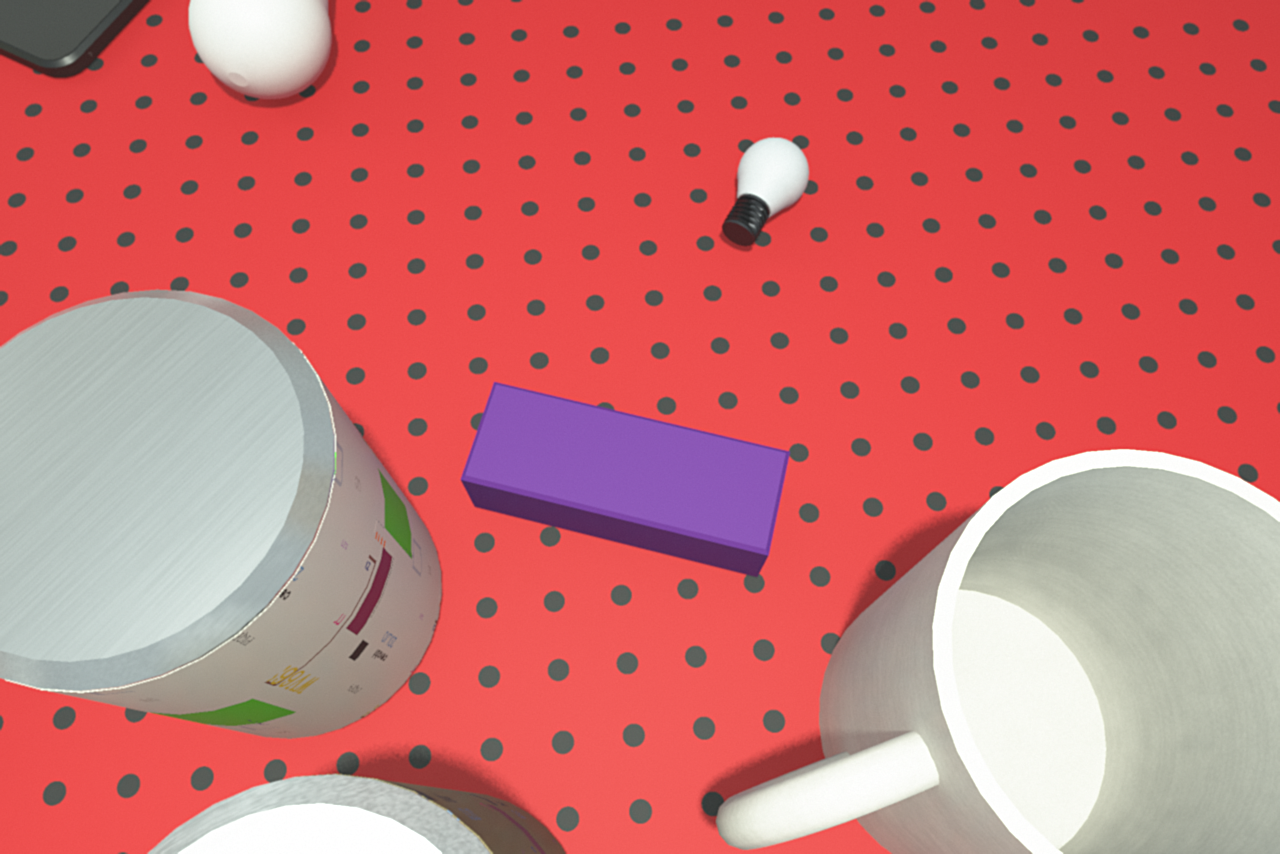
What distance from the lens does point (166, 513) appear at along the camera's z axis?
0.521ft

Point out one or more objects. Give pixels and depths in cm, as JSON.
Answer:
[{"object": "block", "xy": [626, 478], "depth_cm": 25.0}, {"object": "can", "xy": [200, 524], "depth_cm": 15.8}]

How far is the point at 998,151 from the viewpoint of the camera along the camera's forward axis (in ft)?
1.063

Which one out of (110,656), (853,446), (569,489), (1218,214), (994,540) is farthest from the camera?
(1218,214)

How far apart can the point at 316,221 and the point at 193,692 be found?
18.5cm

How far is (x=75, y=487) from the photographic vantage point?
6.32 inches

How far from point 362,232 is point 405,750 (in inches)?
6.43

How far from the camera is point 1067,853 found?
230 mm

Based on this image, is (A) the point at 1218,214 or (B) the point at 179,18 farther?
(B) the point at 179,18

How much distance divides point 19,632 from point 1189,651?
0.746 ft

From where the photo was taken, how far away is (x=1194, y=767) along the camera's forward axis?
204 millimetres

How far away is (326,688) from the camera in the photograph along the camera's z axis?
0.208 m

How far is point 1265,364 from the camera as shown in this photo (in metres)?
0.294

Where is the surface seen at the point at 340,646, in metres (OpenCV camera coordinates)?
(-0.062, 0.045, 0.196)

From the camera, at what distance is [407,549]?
8.70 inches

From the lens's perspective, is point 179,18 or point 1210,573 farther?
point 179,18

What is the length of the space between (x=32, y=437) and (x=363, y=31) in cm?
23.0

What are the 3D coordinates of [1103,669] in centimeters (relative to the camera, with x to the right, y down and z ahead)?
(12.0, 6.3, 24.4)
